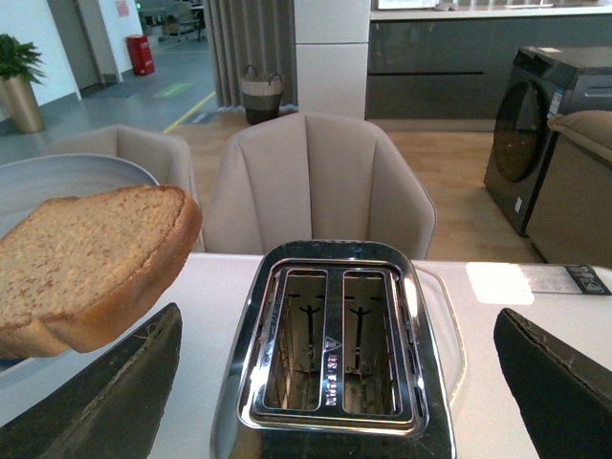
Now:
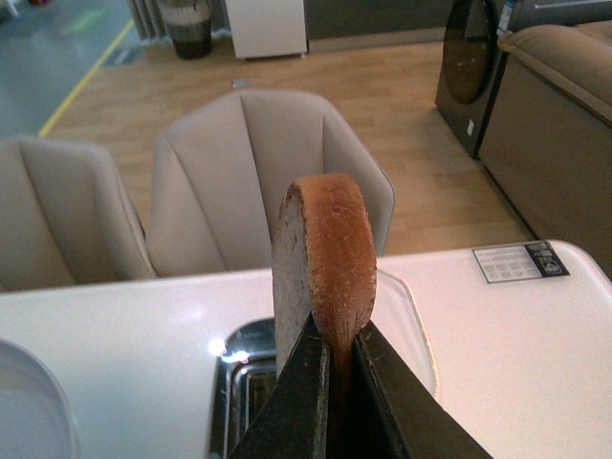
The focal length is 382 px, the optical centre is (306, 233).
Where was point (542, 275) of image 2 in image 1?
[583, 292]
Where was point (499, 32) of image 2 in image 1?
[549, 115]
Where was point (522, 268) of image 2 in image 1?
[561, 284]
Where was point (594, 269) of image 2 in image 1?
out of view
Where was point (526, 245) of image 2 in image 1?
[566, 266]
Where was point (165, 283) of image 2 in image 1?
[211, 256]
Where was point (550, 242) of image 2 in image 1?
[592, 267]
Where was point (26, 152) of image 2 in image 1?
[121, 137]
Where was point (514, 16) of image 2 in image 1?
[565, 102]
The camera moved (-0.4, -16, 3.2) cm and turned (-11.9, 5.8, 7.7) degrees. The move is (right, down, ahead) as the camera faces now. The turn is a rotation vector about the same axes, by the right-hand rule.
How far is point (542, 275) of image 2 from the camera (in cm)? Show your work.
Same point in image 1: (583, 292)
Lens distortion: small
Without the rotation = (583, 292) rotated by (11.9, -5.8, -7.7) degrees = (528, 178)
Shift in y = 178 − 275 = -97 px
Pixels from centre = 178 − 233 = -55 px
Depth = (focal length × move down − pixels from centre × move ahead) ÷ shift = (382 × (-16) − (-55) × 3.2) ÷ (-97) = (-6112 − (-176)) ÷ (-97) = -5936 ÷ (-97) = 61.2 cm
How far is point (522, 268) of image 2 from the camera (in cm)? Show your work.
Same point in image 1: (561, 284)
Lens distortion: small
Without the rotation = (561, 284) rotated by (11.9, -5.8, -7.7) degrees = (508, 174)
Shift in y = 174 − 268 = -94 px
Pixels from centre = 174 − 233 = -59 px
Depth = (focal length × move down − pixels from centre × move ahead) ÷ shift = (382 × (-16) − (-59) × 3.2) ÷ (-94) = (-6112 − (-188.8)) ÷ (-94) = -5923.2 ÷ (-94) = 63.0 cm
